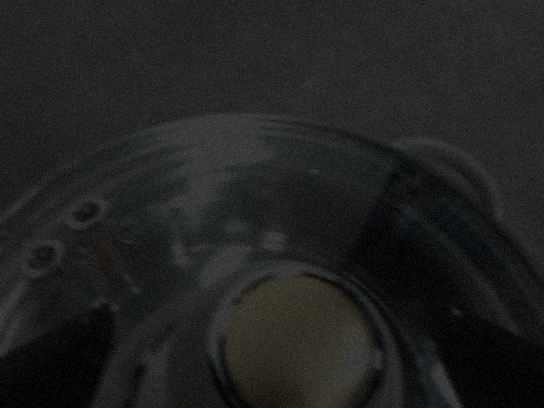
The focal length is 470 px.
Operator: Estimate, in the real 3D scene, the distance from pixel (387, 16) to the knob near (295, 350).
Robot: ~44.1 centimetres
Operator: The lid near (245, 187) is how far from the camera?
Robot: 23.0 centimetres.
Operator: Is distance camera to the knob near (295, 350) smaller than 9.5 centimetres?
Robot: No.
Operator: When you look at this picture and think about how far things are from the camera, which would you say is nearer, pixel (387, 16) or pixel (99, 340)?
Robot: Pixel (99, 340) is closer.
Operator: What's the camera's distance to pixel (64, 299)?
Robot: Around 20.2 centimetres.
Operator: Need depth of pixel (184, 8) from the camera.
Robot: Maybe 46.0 centimetres.
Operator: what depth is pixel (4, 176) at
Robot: Roughly 35.1 centimetres from the viewpoint.
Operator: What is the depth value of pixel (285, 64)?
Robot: Looks like 43.5 centimetres.
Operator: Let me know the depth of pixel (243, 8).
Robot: Estimated at 46.8 centimetres.
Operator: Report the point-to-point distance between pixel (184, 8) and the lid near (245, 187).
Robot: Looks like 29.9 centimetres.
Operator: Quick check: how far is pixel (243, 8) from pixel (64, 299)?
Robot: About 35.6 centimetres.
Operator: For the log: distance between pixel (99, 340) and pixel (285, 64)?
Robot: roughly 35.9 centimetres
